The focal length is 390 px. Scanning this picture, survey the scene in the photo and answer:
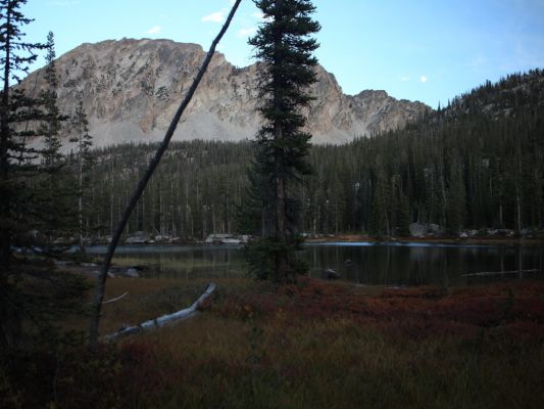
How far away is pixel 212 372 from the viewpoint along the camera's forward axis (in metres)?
5.77

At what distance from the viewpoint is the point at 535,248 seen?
55503 millimetres

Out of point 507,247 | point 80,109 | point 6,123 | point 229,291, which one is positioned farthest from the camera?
point 507,247

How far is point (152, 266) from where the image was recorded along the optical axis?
1617 inches

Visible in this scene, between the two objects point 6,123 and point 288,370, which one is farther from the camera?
point 6,123

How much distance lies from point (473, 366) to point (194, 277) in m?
27.5

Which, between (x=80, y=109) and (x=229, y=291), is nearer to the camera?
(x=229, y=291)

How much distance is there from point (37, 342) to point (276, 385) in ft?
14.5

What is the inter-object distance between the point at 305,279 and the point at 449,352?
17.1m

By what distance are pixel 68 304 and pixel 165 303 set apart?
7955 mm

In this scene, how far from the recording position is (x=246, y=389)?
200 inches

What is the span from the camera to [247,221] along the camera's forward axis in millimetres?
32134

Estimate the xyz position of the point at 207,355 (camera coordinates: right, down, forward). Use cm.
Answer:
(-109, 256, 666)

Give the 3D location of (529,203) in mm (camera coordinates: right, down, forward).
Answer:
(51210, -108, 77852)

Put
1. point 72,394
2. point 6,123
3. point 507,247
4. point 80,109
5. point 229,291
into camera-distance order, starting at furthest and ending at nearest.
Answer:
point 507,247, point 80,109, point 229,291, point 6,123, point 72,394

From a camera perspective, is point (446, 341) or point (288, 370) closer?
point (288, 370)

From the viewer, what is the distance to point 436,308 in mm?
12869

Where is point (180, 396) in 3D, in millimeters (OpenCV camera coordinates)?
(-1110, 2315, 4751)

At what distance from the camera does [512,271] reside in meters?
31.2

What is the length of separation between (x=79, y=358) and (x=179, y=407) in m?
1.73

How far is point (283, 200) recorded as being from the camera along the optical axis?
1848cm

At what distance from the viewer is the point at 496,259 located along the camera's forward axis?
4358 cm

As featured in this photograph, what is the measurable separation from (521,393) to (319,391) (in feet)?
8.34
